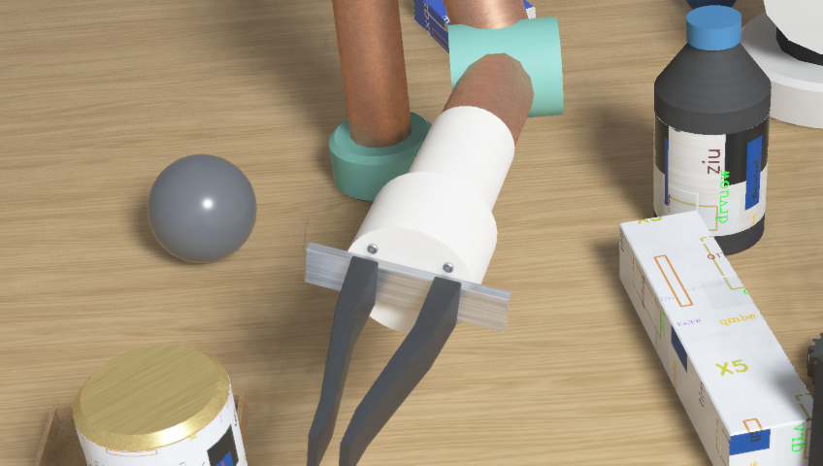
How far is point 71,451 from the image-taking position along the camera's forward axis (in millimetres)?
755

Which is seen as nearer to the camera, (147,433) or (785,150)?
(147,433)

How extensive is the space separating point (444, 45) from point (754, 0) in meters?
0.247

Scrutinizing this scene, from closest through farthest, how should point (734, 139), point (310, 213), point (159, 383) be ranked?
1. point (159, 383)
2. point (734, 139)
3. point (310, 213)

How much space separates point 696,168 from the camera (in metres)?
0.820

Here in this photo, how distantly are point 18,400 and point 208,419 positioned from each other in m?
0.251

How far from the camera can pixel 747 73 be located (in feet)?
2.633

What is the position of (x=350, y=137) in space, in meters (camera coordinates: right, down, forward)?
(-0.039, -0.062, 0.935)

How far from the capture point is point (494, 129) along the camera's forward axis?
27.41 inches

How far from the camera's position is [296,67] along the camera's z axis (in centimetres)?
110.5

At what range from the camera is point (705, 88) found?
799 millimetres

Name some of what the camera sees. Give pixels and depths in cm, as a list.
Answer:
- ball (202,209): 85.2 cm

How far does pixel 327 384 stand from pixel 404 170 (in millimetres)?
368

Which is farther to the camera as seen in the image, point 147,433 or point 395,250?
point 395,250

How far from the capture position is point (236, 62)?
112.1 cm

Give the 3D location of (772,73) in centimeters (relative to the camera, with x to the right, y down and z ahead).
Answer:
(23.9, -10.6, 95.7)

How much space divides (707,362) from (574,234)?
0.621 ft

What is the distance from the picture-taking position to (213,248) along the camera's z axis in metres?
0.864
